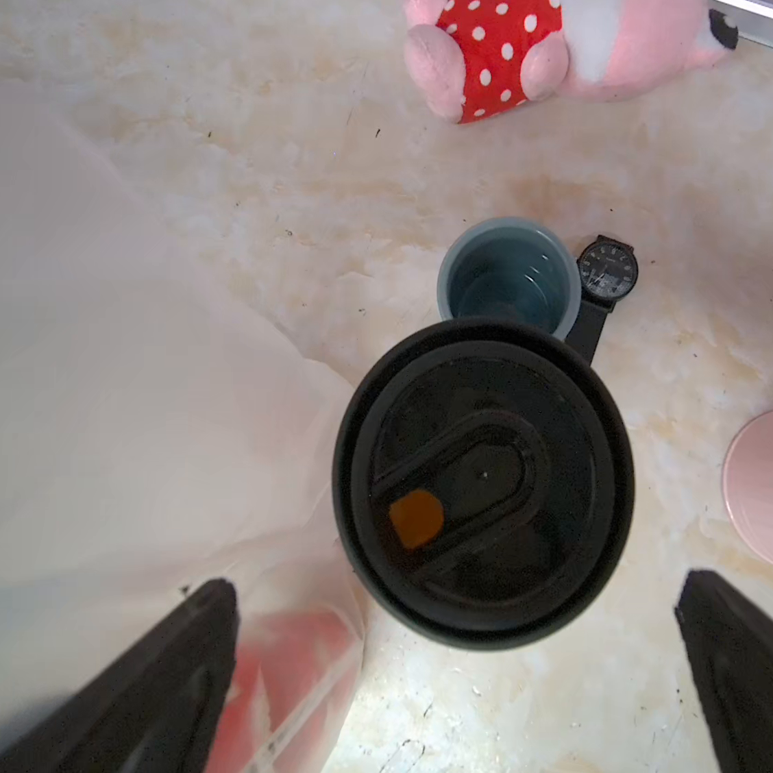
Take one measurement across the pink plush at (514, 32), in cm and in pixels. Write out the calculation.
True span ≈ 17.8 cm
Endpoints: (405, 49), (706, 4)
Span in the image = √((706 − 405)² + (49 − 4)²) = 304 px
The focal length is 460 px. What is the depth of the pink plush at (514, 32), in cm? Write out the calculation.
Distance from the camera = focal length × true span ÷ span in the image = 460 × 17.8 ÷ 304 = 26.9 cm
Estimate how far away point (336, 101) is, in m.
0.348
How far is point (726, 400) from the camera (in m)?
0.301
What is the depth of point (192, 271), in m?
0.333
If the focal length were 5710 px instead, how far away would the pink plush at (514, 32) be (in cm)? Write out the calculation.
Distance from the camera = focal length × true span ÷ span in the image = 5710 × 17.8 ÷ 304 = 334.3 cm
